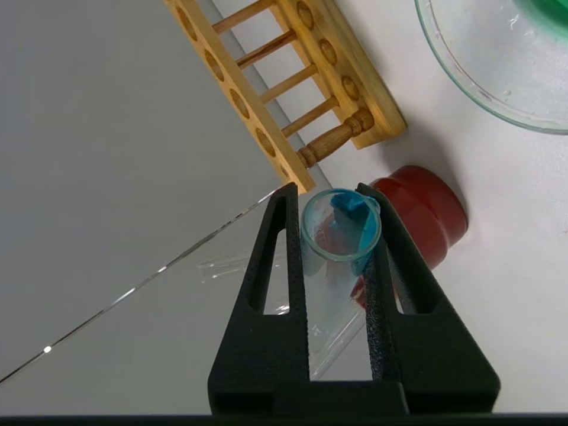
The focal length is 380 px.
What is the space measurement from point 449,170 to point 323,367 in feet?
1.090

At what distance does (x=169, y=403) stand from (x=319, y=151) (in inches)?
14.01

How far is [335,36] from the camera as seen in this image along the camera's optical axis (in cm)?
24.9

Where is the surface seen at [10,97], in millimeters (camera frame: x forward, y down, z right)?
(396, -119, -280)

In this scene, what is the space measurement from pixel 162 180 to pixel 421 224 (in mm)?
296

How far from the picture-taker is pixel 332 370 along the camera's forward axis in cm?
49.1

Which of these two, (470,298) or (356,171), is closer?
(470,298)

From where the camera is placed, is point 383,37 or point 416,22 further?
point 383,37

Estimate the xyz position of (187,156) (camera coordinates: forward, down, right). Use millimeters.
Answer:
(441, -65, -111)

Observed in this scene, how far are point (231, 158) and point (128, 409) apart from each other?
306 mm

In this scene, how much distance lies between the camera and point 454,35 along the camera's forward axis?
0.600 feet

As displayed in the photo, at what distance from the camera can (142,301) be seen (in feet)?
1.417

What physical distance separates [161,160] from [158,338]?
20.2 centimetres

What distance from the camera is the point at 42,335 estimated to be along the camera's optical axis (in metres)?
0.408

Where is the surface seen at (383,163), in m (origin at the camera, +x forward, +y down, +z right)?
(0.326, -0.043, 0.086)

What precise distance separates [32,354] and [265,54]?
384 millimetres

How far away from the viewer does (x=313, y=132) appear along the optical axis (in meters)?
0.424

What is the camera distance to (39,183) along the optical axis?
1.325ft

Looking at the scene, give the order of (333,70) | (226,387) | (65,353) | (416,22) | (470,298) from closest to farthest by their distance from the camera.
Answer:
(226,387) → (416,22) → (333,70) → (470,298) → (65,353)

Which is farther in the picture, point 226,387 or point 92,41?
point 92,41

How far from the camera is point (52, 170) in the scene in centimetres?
40.7

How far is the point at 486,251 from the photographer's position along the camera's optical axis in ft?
0.890

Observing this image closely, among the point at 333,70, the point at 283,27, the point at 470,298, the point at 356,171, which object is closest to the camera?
the point at 333,70
